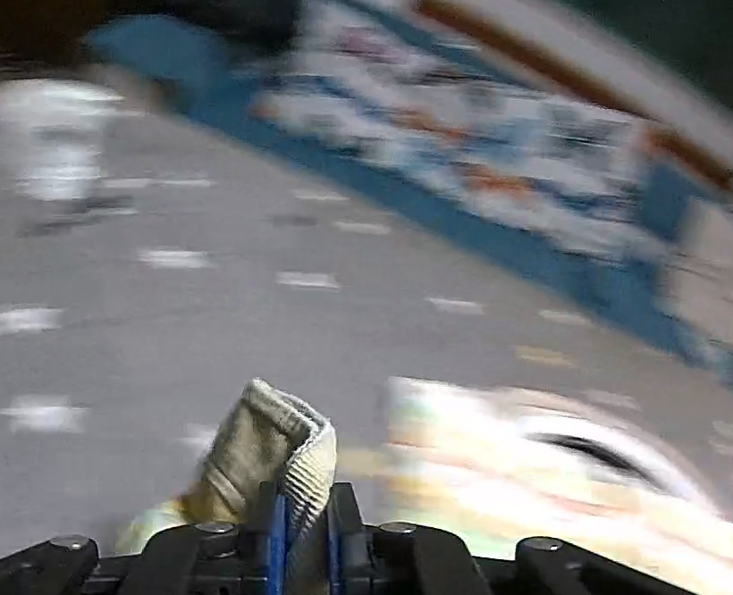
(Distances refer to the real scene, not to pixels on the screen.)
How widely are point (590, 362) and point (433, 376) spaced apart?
0.214 m

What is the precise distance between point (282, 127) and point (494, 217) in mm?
646

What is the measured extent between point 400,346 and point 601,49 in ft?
8.115

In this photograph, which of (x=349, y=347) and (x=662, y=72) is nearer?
(x=349, y=347)

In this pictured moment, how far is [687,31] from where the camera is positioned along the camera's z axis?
2.613m

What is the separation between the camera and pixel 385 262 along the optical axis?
1.852 feet

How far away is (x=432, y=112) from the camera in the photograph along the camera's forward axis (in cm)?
188.7

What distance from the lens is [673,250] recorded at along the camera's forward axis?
2.164 m

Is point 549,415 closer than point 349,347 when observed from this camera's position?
No

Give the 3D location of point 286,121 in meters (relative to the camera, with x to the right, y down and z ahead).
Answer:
(-0.207, -0.470, 1.717)

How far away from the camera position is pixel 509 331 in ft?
1.862

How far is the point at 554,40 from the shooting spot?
247.5 centimetres

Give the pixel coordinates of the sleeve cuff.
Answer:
(280, 451)

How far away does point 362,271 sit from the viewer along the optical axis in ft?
1.753

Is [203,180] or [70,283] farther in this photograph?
[203,180]

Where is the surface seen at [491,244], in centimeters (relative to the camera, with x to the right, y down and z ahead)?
(32.2, -13.8, 169.4)

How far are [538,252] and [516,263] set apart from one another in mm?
184

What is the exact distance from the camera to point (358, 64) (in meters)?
1.846
